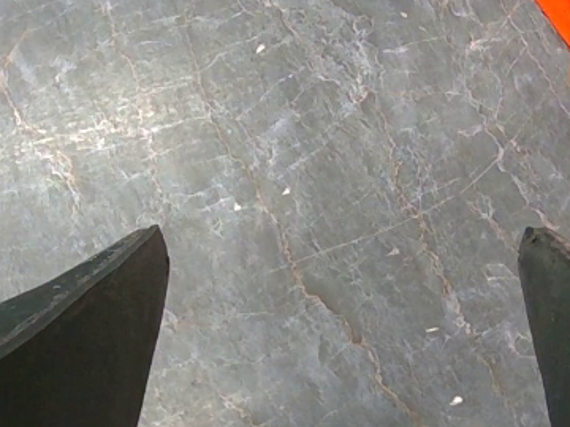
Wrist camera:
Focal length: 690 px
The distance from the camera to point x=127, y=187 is 32.4 centimetres.
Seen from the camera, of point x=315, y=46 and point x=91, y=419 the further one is point x=315, y=46.
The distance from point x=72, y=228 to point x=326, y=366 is 13.1 centimetres.
